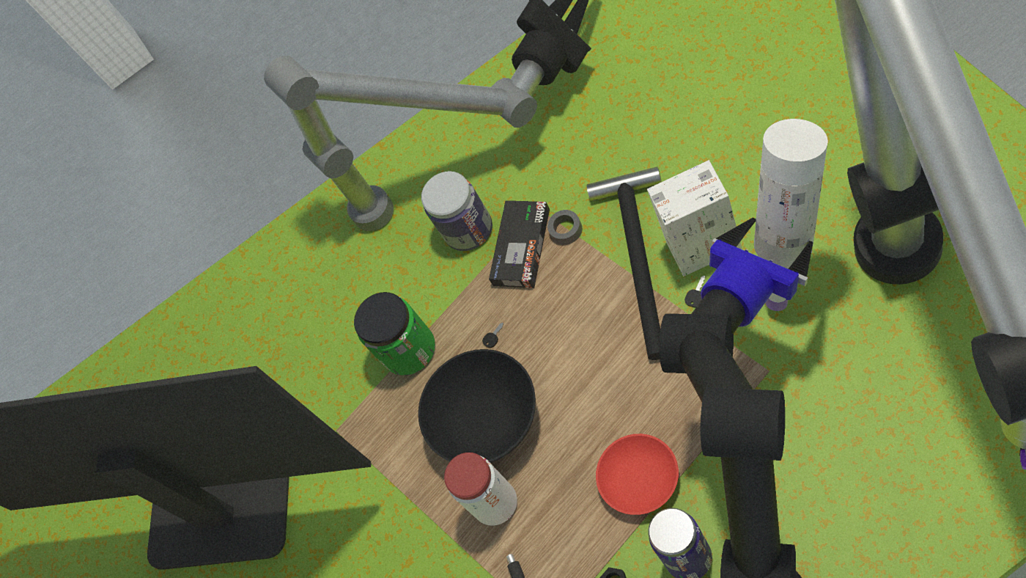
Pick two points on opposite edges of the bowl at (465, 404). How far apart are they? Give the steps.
Physical span ≈ 16.4 cm
Endpoints: (419, 403), (534, 407)
Apparent span = √((534 - 419)² + (407 - 403)²) = 115 px
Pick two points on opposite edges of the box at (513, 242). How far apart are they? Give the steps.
Physical span ≈ 7.1 cm
Endpoints: (497, 239), (541, 248)
Apparent span = √((541 - 497)² + (248 - 239)²) = 45 px
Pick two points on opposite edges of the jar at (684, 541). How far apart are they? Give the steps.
Physical span ≈ 6.0 cm
Endpoints: (659, 558), (701, 530)
Apparent span = √((701 - 659)² + (558 - 530)²) = 50 px
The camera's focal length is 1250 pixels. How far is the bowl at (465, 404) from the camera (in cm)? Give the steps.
Distance from the camera = focal length · physical span / apparent span = 1250 · 16.4 / 115 = 178.3 cm
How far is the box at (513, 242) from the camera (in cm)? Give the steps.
Distance from the camera = focal length · physical span / apparent span = 1250 · 7.1 / 45 = 197.2 cm
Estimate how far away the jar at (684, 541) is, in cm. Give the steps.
Distance from the camera = focal length · physical span / apparent span = 1250 · 6.0 / 50 = 150.0 cm
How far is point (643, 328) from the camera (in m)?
1.768
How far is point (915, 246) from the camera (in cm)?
167.8
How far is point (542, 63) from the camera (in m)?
1.878
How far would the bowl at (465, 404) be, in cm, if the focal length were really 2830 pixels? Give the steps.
Distance from the camera = focal length · physical span / apparent span = 2830 · 16.4 / 115 = 403.6 cm
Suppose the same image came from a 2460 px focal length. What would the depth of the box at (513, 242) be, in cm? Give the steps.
Distance from the camera = focal length · physical span / apparent span = 2460 · 7.1 / 45 = 388.1 cm
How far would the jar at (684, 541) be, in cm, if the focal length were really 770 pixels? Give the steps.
Distance from the camera = focal length · physical span / apparent span = 770 · 6.0 / 50 = 92.4 cm
